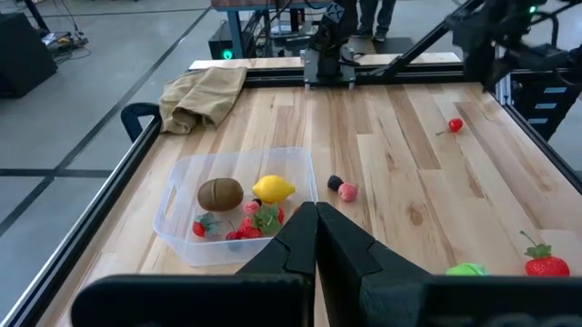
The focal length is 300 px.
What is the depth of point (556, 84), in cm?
75.2
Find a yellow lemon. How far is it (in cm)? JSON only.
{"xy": [274, 189], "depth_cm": 42.9}
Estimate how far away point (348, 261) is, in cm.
6.6
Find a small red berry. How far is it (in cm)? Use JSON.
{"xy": [196, 228], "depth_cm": 41.6}
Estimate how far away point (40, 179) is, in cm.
182.9
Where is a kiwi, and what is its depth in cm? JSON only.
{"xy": [221, 190], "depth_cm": 42.8}
